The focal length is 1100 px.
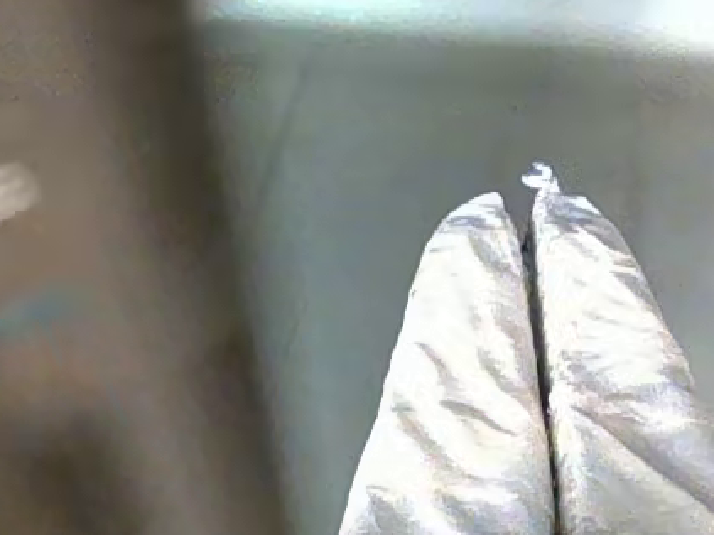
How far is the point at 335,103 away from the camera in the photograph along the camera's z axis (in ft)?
6.623

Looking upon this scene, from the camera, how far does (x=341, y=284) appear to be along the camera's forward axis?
5.695ft

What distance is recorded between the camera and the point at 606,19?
2.050 meters

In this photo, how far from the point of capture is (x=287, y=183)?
1892 millimetres

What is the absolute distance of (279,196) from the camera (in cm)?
185.8
